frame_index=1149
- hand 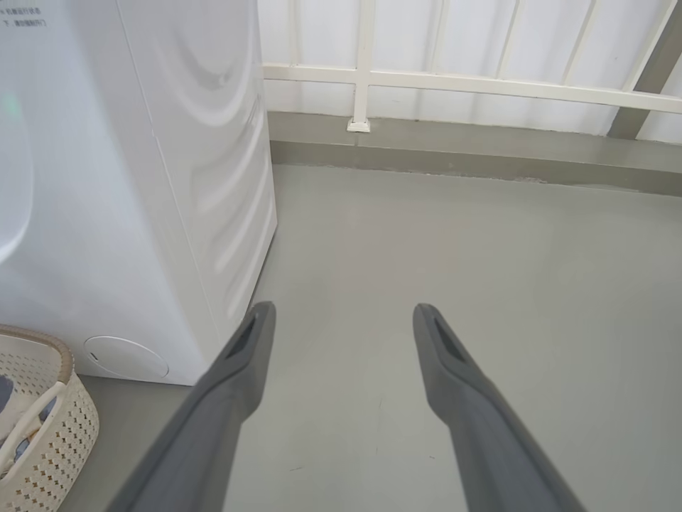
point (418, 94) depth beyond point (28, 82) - 85 cm
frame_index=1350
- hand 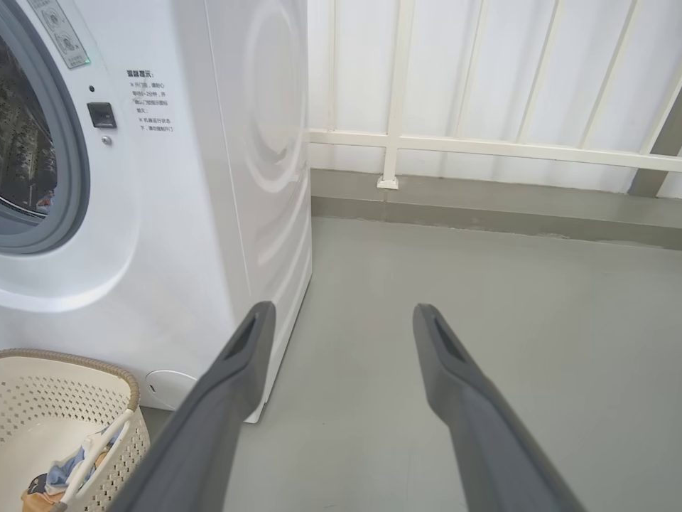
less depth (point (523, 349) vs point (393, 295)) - point (523, 349)
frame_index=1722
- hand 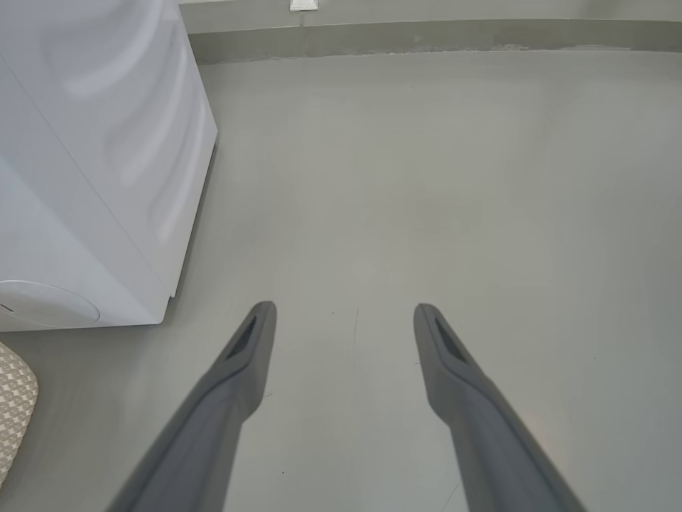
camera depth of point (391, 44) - 79 cm
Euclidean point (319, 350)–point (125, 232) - 23 cm
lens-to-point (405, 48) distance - 80 cm
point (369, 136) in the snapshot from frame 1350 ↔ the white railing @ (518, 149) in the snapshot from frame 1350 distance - 43 cm
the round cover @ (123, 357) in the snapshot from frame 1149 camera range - 42 cm
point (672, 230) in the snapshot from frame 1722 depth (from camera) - 46 cm
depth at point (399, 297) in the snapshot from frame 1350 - 76 cm
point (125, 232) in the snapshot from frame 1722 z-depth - 33 cm
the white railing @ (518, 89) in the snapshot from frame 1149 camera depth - 93 cm
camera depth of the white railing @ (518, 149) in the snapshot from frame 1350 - 100 cm
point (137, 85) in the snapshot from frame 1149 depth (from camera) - 25 cm
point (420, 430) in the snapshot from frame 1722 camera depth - 33 cm
